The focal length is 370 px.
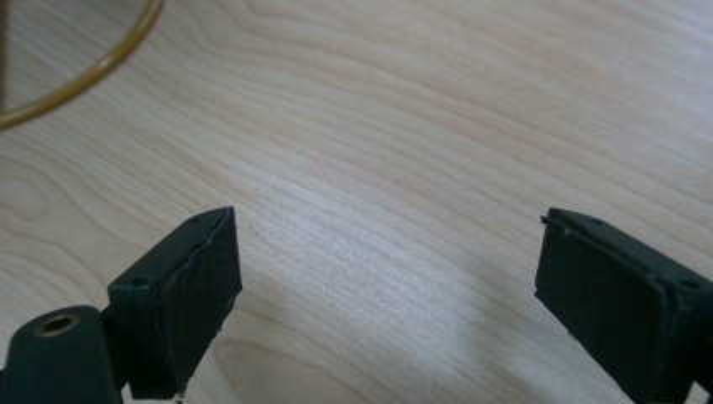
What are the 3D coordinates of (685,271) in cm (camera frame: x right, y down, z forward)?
(5.7, 1.2, 6.2)

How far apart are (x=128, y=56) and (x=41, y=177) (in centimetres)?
6.2

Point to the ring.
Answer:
(93, 71)

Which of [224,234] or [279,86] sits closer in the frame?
[224,234]

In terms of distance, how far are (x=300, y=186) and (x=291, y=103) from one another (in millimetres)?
37

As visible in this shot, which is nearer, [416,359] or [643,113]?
[416,359]

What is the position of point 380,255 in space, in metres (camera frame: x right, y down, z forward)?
(0.008, 0.018, 0.121)

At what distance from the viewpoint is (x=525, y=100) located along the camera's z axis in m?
0.14

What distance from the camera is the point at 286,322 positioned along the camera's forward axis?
0.371 ft

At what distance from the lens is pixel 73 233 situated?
0.13 metres

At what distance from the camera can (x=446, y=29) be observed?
0.16 m

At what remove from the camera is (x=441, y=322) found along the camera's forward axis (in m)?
0.11

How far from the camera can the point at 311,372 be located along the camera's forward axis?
0.351ft

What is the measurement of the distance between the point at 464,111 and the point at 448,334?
8.3 cm

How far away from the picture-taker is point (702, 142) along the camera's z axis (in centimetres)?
13.5

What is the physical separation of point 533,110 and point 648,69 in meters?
0.05

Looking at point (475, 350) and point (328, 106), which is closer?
point (475, 350)

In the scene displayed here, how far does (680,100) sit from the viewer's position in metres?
0.14
